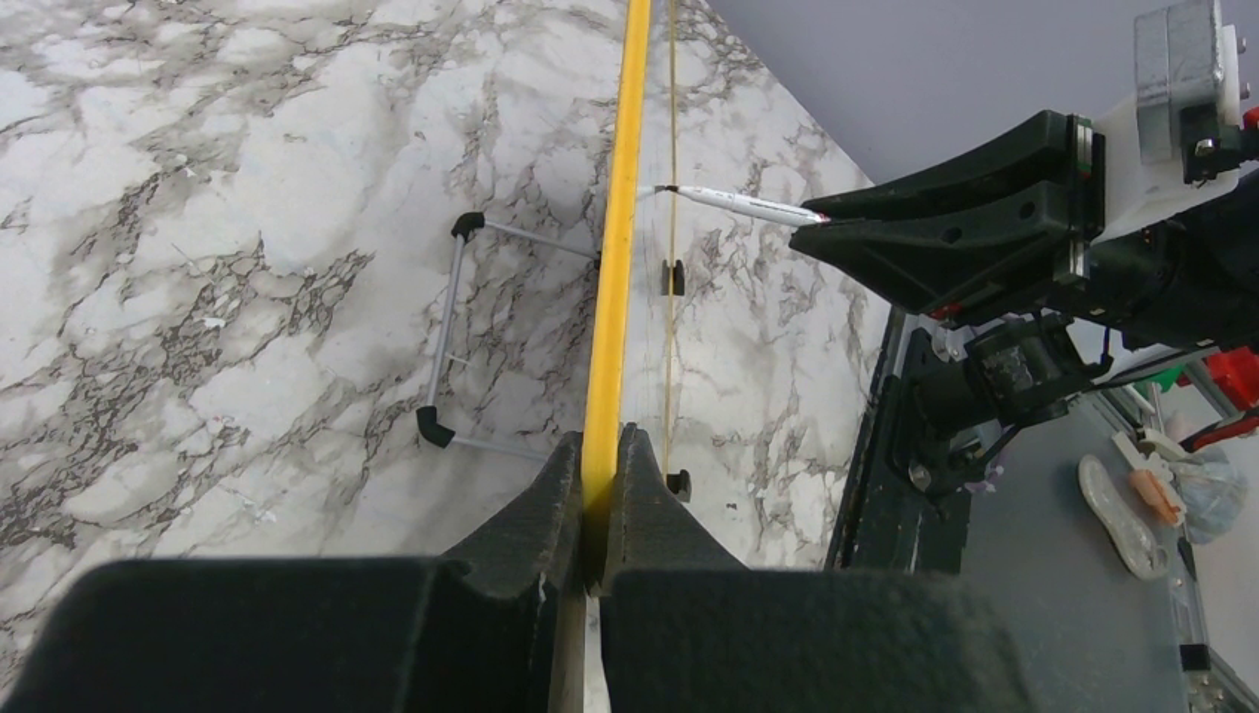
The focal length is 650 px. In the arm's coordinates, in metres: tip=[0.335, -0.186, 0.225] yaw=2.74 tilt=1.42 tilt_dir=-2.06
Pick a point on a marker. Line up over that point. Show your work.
Marker: pixel (784, 214)
Going straight down, the gripper lands at: (388, 591)
Error right in the picture ≈ 0.132 m
Error up in the picture ≈ 0.175 m
Picture right, in the arm's axes = (cos(yaw), sin(yaw)) = (cos(2.74), sin(2.74)) = (-0.920, 0.391)
Picture up, in the arm's axes = (-sin(yaw), cos(yaw)) = (-0.391, -0.920)
Move = error right × picture right + error up × picture up = 0.132 × (-0.920, 0.391) + 0.175 × (-0.391, -0.920) = (-0.190, -0.109) m
Target = tip + move = (0.335, -0.186) + (-0.190, -0.109) = (0.145, -0.295) m
Distance to move = √((-0.190)² + (-0.109)²) = 0.219 m
Lined up already (within 0.02 m)? 0.219 ≥ 0.02, so no
